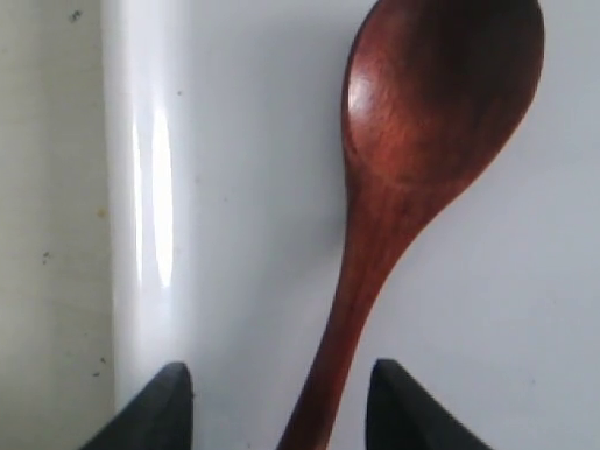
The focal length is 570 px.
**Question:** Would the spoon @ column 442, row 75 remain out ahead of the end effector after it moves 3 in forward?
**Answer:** no

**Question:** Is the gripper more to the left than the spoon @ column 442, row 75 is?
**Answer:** yes

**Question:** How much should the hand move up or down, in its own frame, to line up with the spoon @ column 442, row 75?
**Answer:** up by 2.5 in

